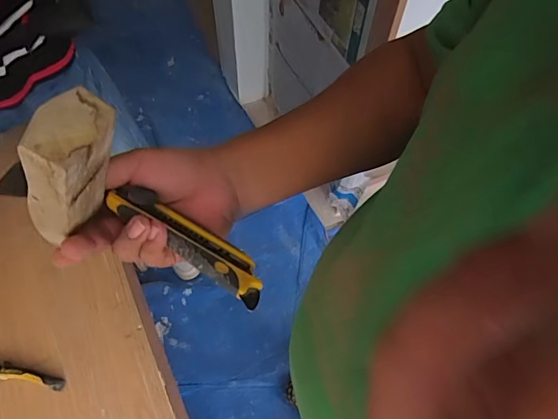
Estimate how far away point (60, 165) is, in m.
0.243
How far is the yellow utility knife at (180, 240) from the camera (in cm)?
32.7
